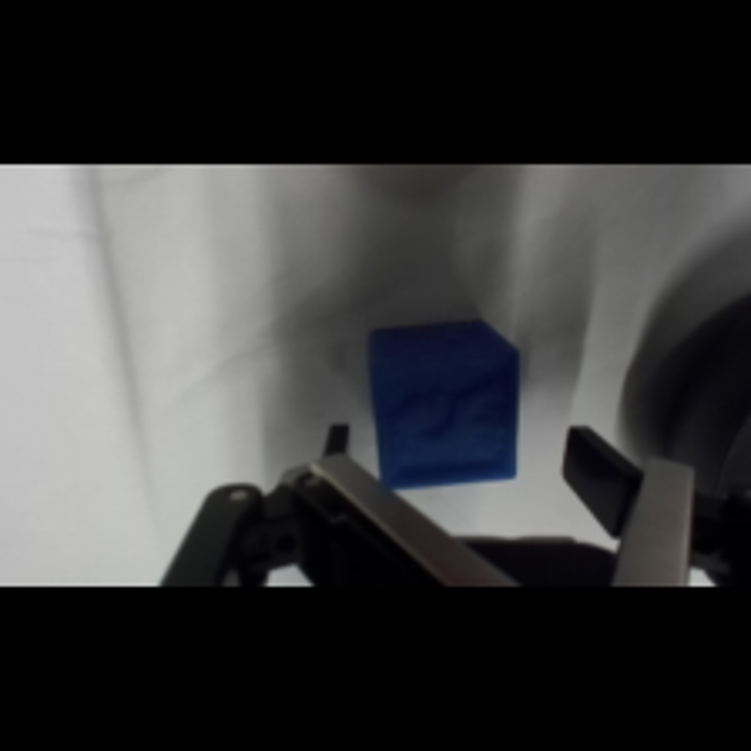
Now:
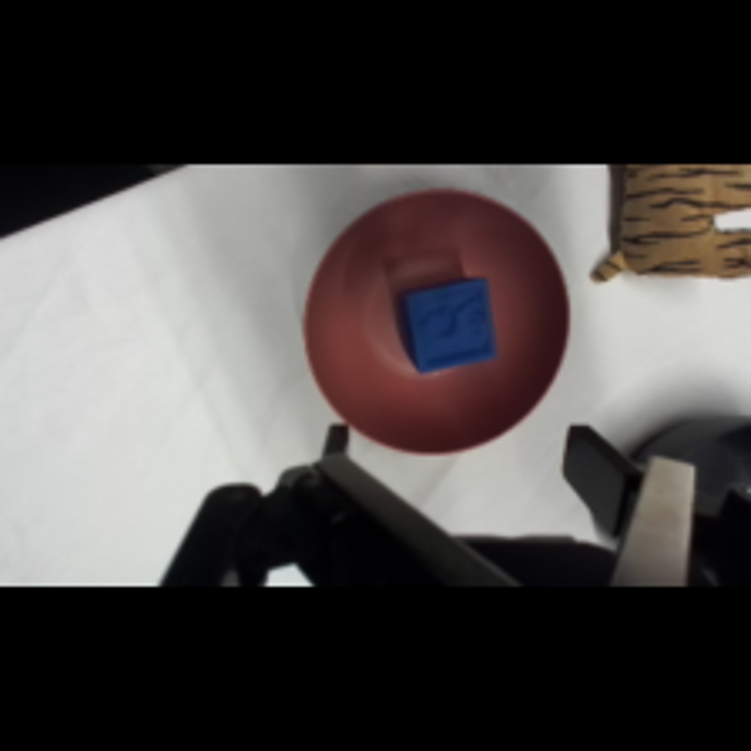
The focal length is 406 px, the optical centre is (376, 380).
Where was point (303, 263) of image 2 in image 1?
out of view
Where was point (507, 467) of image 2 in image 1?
[538, 250]
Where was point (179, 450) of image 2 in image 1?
out of view
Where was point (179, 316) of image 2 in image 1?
out of view
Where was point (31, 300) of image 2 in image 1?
out of view
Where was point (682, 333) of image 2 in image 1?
out of view
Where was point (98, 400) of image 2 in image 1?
out of view
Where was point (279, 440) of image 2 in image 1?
out of view
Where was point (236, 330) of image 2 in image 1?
out of view
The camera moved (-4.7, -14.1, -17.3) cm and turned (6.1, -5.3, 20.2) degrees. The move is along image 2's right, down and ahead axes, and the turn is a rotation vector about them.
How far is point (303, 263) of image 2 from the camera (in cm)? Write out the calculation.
Same point in image 1: out of view, so can't triangulate
Depth ≈ 31.1 cm
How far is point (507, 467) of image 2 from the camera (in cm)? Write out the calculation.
Same point in image 1: (538, 250)
Lens distortion: small
With the camera's turn undone = (538, 250) rotated by (-6.1, 5.3, -20.2) degrees = (527, 238)
Disparity in y = 238 - 467 = -229 px
Pixels from centre = 238 - 380 = -142 px
Depth = (focal length · move down - pixels from centre · move ahead) / disparity = (406 · (-14.1) - (-142) · (-17.3)) / (-229) = (-5724.6 - 2456.6) / (-229) = -8181.2 / (-229) = 35.7 cm
